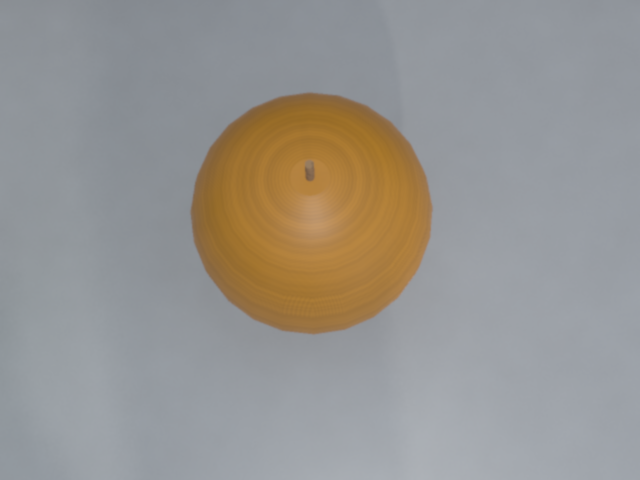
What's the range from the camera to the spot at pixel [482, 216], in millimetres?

288 mm

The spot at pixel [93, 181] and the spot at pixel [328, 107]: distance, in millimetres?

109 mm

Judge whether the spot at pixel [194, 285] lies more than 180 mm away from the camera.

yes

